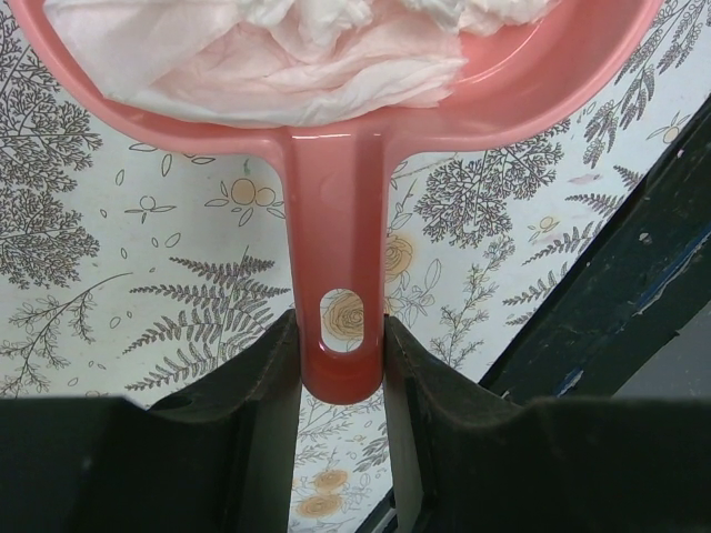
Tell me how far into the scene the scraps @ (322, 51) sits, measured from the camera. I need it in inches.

3.8 inches.

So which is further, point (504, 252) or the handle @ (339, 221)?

Point (504, 252).

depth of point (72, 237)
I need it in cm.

19.2 centimetres.

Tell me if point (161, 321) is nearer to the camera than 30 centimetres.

Yes.

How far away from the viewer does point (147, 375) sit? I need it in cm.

24.8 centimetres.

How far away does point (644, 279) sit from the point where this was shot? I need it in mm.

282 millimetres.

